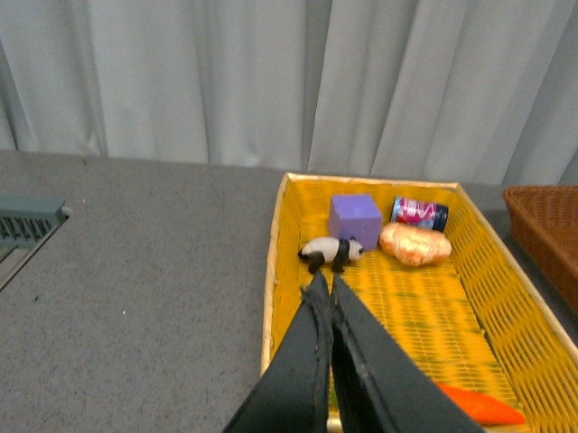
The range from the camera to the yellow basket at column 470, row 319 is 43 centimetres.
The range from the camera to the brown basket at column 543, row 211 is 59 centimetres.
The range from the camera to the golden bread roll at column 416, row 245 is 47 centimetres.
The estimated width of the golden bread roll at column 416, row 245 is 5 centimetres.
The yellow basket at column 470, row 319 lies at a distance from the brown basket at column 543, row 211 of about 29 centimetres.
